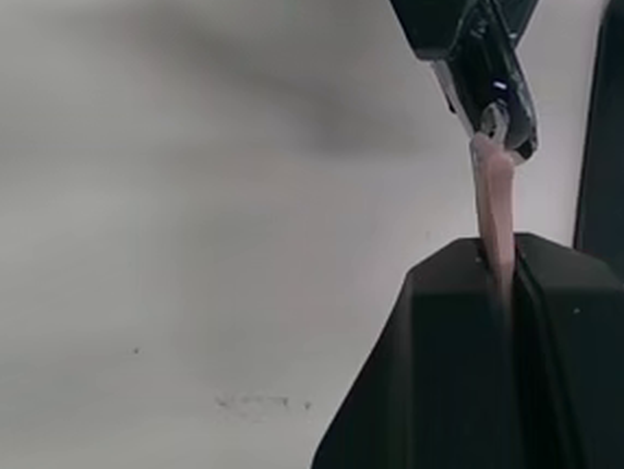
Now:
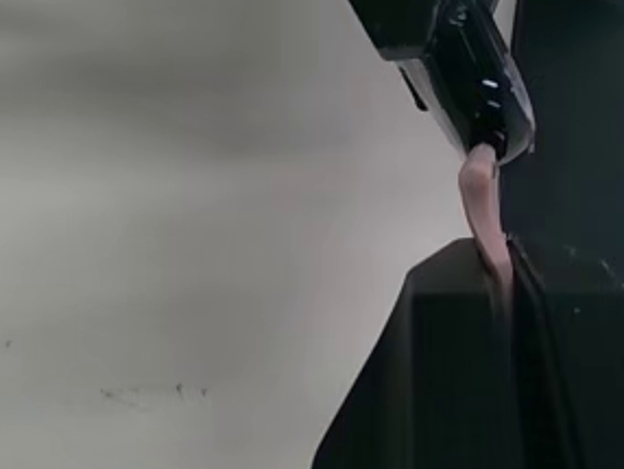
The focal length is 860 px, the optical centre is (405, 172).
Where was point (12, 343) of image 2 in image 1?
[140, 349]
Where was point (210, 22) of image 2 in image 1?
[320, 60]
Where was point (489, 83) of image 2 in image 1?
moved
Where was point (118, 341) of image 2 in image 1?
[233, 352]
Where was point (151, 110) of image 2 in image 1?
[267, 139]
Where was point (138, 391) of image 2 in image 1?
[250, 400]
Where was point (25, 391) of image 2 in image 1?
[150, 394]
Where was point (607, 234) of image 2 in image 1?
out of view
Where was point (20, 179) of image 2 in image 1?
[151, 198]
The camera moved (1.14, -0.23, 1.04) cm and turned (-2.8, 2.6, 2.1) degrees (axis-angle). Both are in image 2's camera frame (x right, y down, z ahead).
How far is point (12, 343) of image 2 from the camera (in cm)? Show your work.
Match in image 1: (140, 349)
Lens distortion: small
Corrected for the turn = (140, 349) rotated by (2.8, -2.6, -2.1) degrees = (105, 318)
Parallax in x = 105 − 12 = 93 px
Pixels from centre = 105 − 405 = -300 px
Depth = (focal length × move right − pixels from centre × move ahead) ÷ parallax = (860 × 1.14 − (-300) × 1.04) ÷ 93 = (980.4 − (-312)) ÷ 93 = 1292.4 ÷ 93 = 13.9 cm
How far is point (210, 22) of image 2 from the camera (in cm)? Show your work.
Match in image 1: (320, 60)
Lens distortion: small
Corrected for the turn = (320, 60) rotated by (2.8, -2.6, -2.1) degrees = (275, 20)
Parallax in x = 275 − 210 = 65 px
Pixels from centre = 275 − 405 = -130 px
Depth = (focal length × move right − pixels from centre × move ahead) ÷ parallax = (860 × 1.14 − (-130) × 1.04) ÷ 65 = (980.4 − (-135.2)) ÷ 65 = 1115.6 ÷ 65 = 17.2 cm
